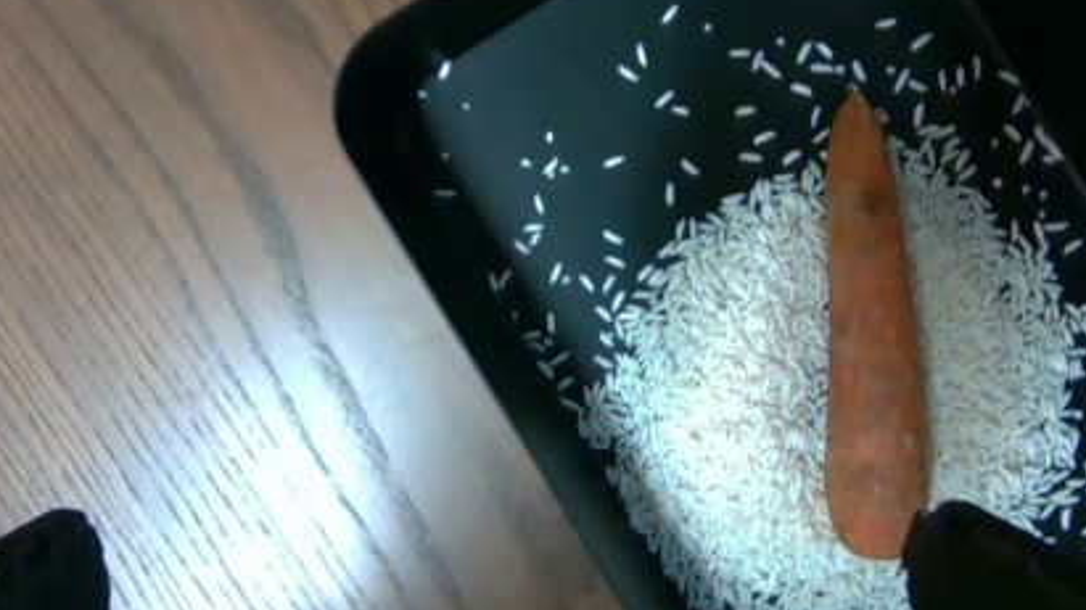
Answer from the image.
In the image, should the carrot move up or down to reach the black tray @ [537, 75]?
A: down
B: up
B
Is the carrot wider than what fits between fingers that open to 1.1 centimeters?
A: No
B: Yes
B
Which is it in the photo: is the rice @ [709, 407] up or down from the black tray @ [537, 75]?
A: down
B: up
A
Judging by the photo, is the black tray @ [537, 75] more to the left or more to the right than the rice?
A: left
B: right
A
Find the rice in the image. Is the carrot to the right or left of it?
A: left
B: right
B
